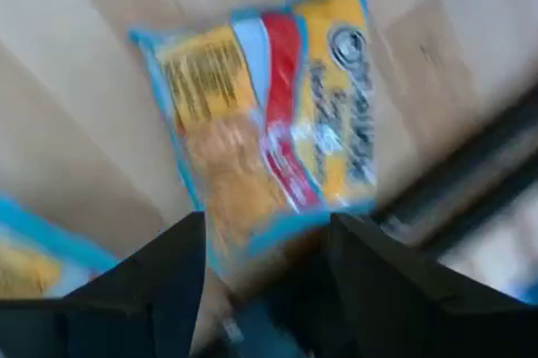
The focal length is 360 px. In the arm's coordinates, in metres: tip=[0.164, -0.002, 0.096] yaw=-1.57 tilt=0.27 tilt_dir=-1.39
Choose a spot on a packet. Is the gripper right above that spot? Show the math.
Packet: pixel (262, 85)
Going straight down, the gripper lands at: (220, 162)
Gap right in the picture ≈ 0.019 m
Gap up in the picture ≈ 0.036 m
Picture right, in the arm's axes = (cos(yaw), sin(yaw)) = (cos(-1.57), sin(-1.57)) = (0.001, -1.000)
Picture up, in the arm's axes = (-sin(yaw), cos(yaw)) = (1.000, 0.001)
Move = gap right × picture right + gap up × picture up = 0.019 × (0.001, -1.000) + 0.036 × (1.000, 0.001) = (0.036, -0.019) m
New position = tip + move = (0.164, -0.002) + (0.036, -0.019) = (0.200, -0.021) m
Length of the move = √(0.036² + (-0.019)²) = 0.041 m
Lined up (within 0.02 m)? 0.041 ≥ 0.02, so no
